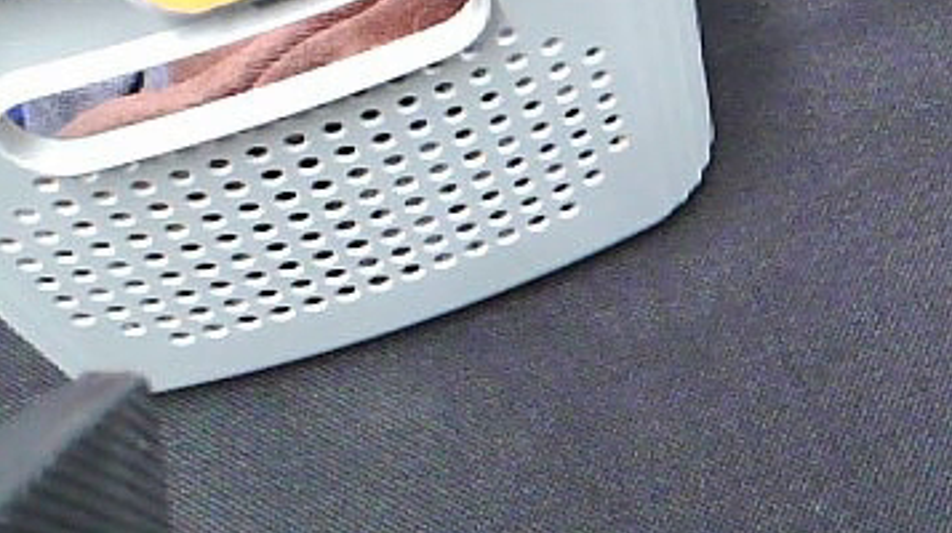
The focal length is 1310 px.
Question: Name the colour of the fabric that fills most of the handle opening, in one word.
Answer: Brown

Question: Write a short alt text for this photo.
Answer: A perforated plastic basket holding fabric items sits on a dark textured surface.

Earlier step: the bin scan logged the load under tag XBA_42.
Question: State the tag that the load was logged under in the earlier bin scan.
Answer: The load was logged under tag XBA_42.

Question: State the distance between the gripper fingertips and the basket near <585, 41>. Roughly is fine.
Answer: ~243 mm.

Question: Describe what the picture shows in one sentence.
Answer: A pale plastic basket with rows of small holes and a white-rimmed handle opening stands on a dark woven surface, with cloth visible inside and a dark ridged gripper finger at the lower left.

